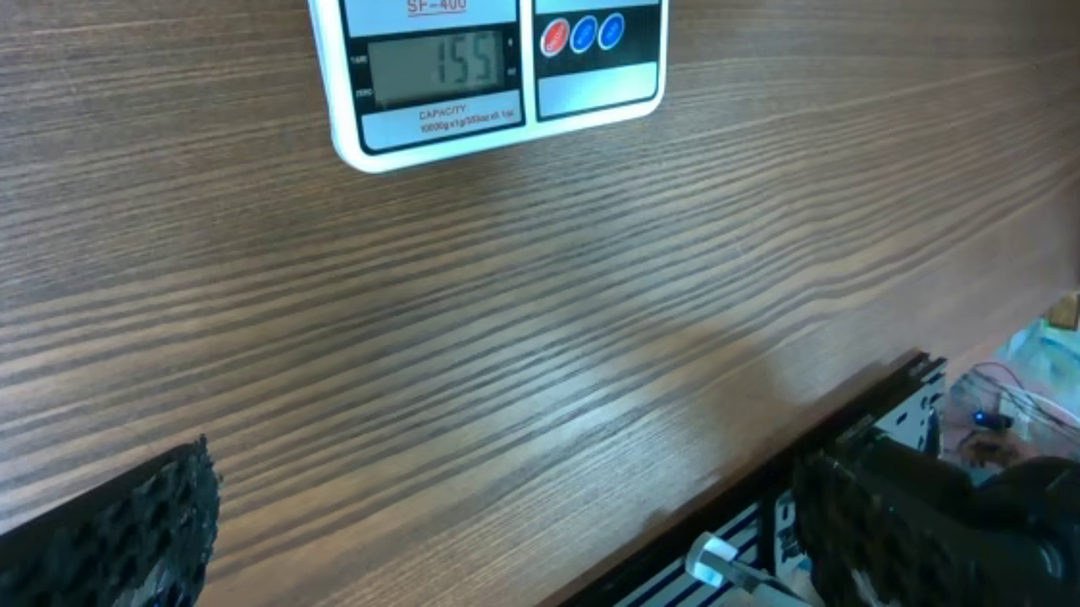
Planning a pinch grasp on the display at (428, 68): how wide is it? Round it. 0.02 meters
